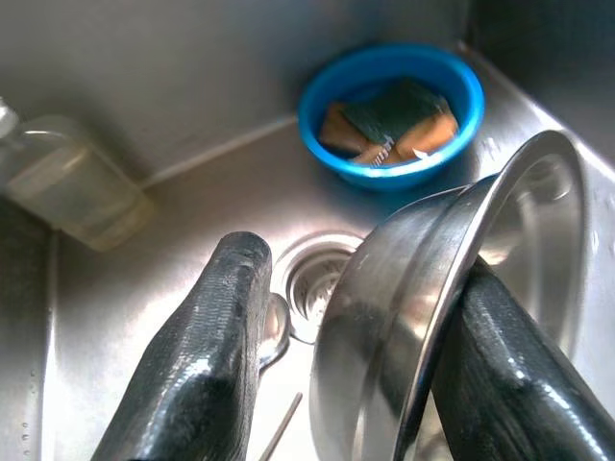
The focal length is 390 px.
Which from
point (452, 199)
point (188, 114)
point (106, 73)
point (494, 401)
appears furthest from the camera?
point (188, 114)

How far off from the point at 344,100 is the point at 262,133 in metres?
0.094

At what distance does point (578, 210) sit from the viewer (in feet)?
0.474

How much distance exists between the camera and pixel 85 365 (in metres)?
0.325

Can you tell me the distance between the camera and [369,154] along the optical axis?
1.128ft

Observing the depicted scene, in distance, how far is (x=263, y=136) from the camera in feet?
1.350

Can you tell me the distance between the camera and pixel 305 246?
12.32 inches

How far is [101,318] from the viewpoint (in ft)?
1.129

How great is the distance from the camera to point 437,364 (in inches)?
2.72

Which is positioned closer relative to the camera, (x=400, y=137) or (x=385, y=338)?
(x=385, y=338)

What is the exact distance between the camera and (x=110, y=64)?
12.51 inches

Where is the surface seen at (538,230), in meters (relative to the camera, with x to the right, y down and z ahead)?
(0.092, 0.001, 0.153)

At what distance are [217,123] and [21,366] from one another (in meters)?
0.278

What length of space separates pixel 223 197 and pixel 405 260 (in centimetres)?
32.3

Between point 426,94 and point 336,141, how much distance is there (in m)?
0.097

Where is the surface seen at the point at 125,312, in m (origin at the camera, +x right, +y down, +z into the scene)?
(-0.166, 0.076, 0.343)

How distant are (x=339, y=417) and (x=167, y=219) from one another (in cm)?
34.0

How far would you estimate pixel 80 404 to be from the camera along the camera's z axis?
1.013ft

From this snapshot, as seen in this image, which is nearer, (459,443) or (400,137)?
(459,443)

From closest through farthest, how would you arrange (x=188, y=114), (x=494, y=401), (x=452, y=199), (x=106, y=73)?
(x=494, y=401)
(x=452, y=199)
(x=106, y=73)
(x=188, y=114)

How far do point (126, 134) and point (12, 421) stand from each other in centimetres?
25.6

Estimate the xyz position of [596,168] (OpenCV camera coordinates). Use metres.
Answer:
(0.238, -0.049, 0.316)

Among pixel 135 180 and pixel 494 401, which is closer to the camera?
pixel 494 401
